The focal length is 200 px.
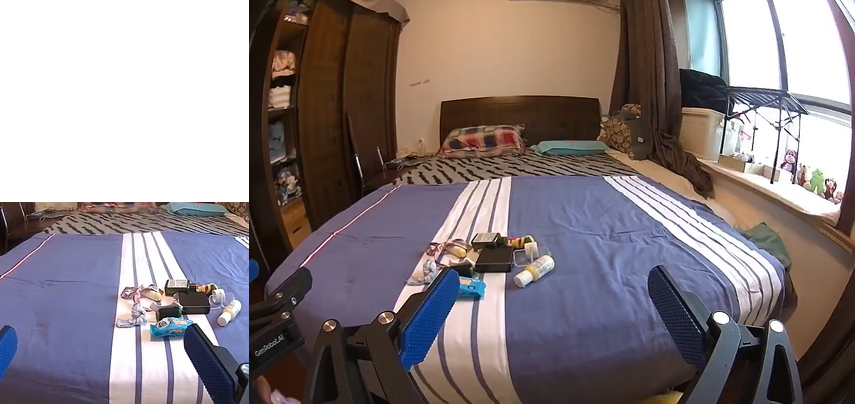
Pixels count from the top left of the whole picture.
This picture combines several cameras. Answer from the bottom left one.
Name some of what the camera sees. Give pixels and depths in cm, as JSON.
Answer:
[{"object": "bed", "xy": [68, 320], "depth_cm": 42.8}]

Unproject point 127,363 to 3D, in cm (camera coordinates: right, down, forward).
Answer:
(0.6, 10.4, 33.8)

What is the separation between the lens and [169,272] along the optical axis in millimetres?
627

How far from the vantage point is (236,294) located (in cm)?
49.8

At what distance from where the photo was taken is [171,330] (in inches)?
14.62

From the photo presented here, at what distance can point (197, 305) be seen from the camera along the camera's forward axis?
0.44 m

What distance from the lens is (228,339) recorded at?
363 millimetres

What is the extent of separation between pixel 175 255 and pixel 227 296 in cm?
31.3

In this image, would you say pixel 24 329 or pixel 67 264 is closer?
pixel 24 329

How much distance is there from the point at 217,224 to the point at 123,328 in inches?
50.09

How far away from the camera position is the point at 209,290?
49.6 centimetres

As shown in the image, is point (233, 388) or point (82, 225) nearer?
point (233, 388)

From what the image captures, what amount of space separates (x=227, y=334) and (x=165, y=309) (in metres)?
0.14

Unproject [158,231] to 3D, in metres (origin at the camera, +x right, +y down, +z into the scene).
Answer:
(0.190, -0.374, 1.039)

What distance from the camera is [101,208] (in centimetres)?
154.7

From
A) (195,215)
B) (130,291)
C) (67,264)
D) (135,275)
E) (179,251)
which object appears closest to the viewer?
(130,291)

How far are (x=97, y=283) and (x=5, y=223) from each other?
4.287ft

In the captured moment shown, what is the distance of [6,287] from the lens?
0.53m
